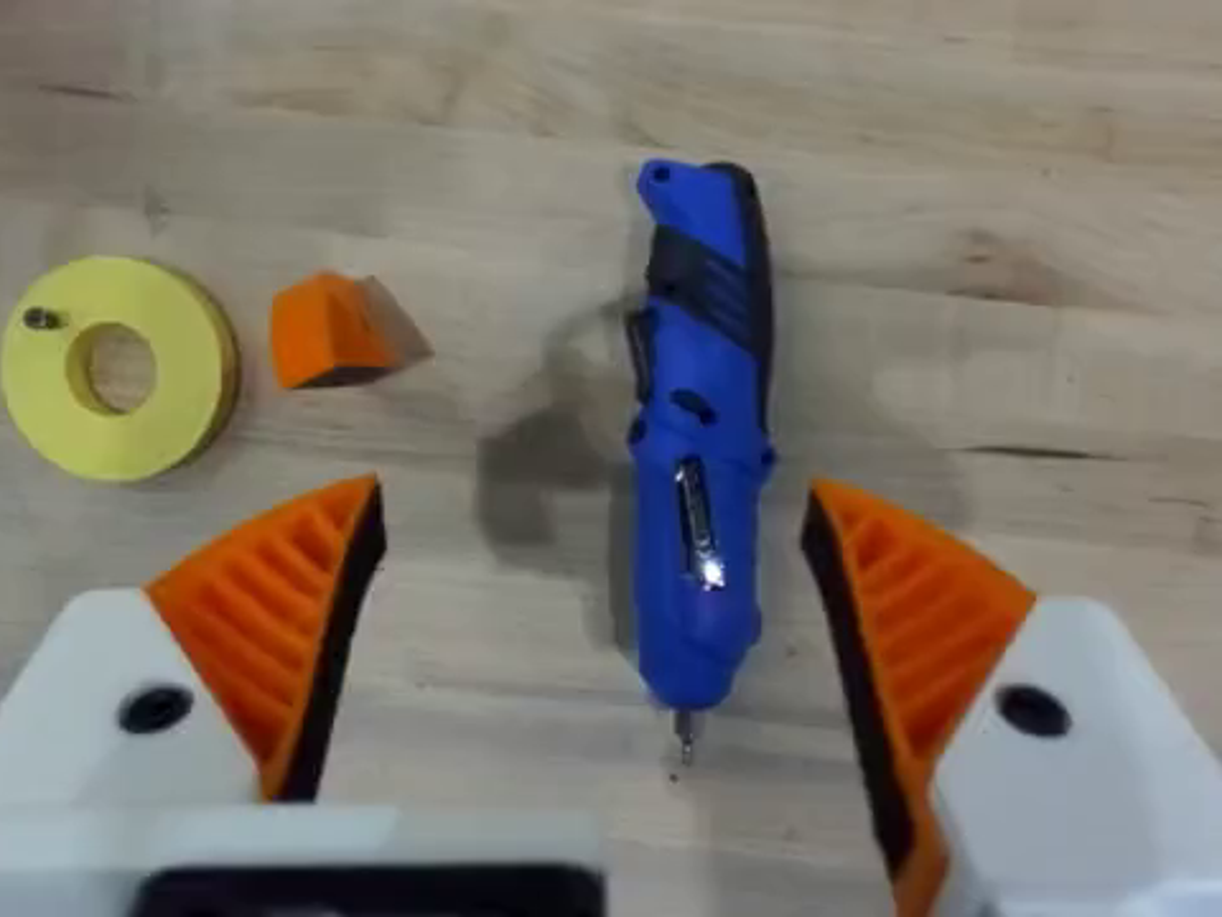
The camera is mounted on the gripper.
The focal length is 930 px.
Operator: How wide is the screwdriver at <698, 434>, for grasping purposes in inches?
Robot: around 2.1 in
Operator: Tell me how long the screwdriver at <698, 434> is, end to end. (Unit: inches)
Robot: around 8.0 in
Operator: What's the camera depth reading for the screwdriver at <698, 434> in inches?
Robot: around 13.4 in
